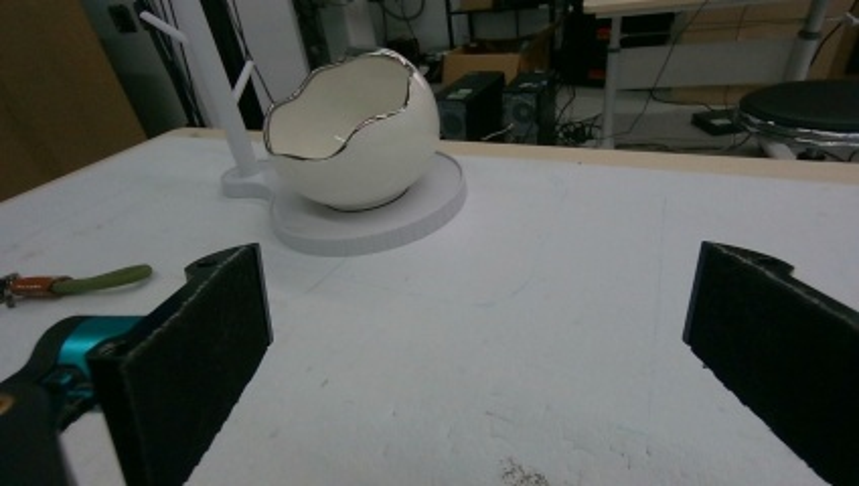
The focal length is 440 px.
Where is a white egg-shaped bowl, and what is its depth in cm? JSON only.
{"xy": [339, 120], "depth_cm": 38.3}
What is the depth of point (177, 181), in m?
0.486
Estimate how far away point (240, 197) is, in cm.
42.8
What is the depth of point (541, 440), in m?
0.183
